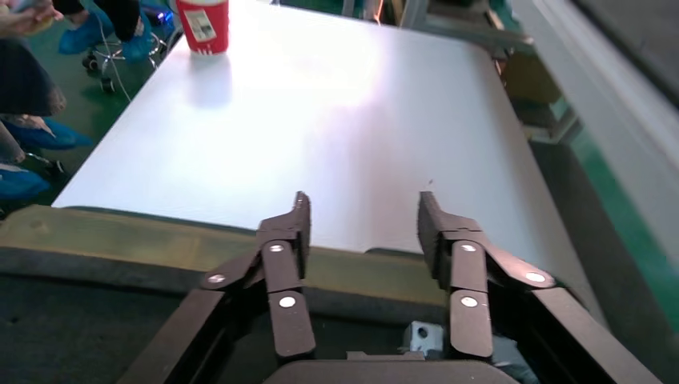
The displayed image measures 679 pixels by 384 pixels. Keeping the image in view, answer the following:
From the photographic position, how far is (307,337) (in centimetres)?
7.9

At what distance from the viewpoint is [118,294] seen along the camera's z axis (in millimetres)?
272

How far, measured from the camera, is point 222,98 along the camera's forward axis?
504mm

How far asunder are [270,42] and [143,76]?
1441 millimetres

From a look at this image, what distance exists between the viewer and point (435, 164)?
472 mm

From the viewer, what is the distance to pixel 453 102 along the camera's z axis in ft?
1.91

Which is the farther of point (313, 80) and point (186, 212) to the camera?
point (313, 80)

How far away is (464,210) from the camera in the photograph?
1.390 ft

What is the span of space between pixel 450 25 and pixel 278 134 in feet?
2.36

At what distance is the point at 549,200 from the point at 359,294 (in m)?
0.32

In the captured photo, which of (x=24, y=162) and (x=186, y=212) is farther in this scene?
(x=24, y=162)

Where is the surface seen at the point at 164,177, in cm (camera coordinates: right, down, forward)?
(-20.3, -2.1, 39.8)

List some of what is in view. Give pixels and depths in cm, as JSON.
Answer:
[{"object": "white tabletop", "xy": [336, 112], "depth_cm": 51.7}]

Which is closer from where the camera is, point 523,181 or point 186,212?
point 186,212

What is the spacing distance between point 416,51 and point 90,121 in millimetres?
1485

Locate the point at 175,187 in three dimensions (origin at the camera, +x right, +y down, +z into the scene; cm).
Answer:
(-18.6, -0.9, 38.9)

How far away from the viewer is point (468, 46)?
2.378ft

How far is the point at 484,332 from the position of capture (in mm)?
79
